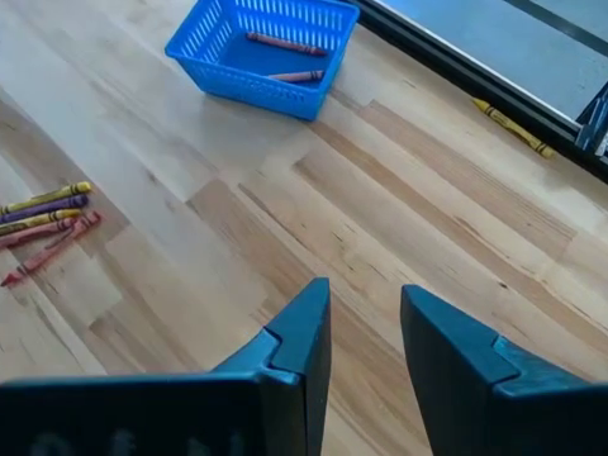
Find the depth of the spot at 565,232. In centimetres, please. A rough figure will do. The depth is 34 cm.
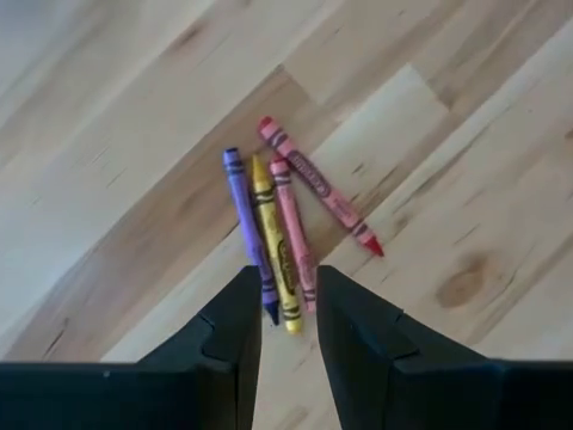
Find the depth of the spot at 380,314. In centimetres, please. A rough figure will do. The depth is 8 cm.
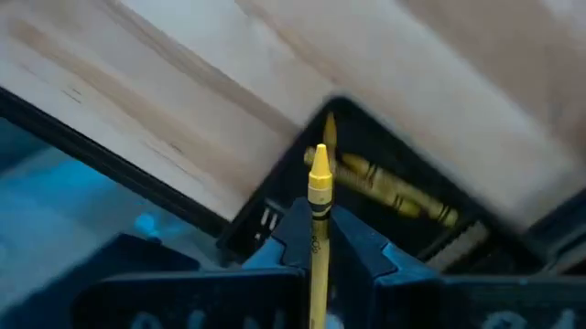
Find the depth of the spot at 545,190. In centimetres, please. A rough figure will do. The depth is 20 cm.
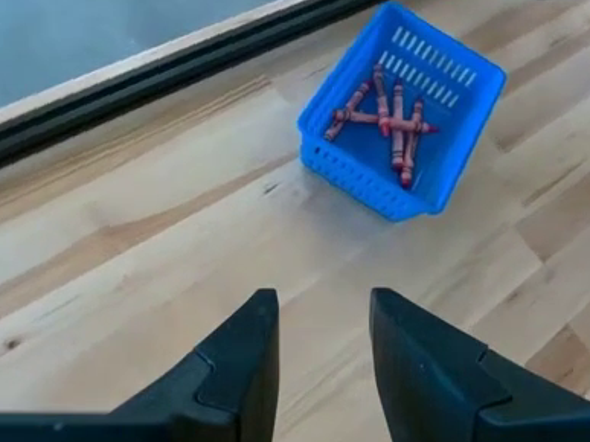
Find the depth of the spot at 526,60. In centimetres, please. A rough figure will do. The depth is 49 cm.
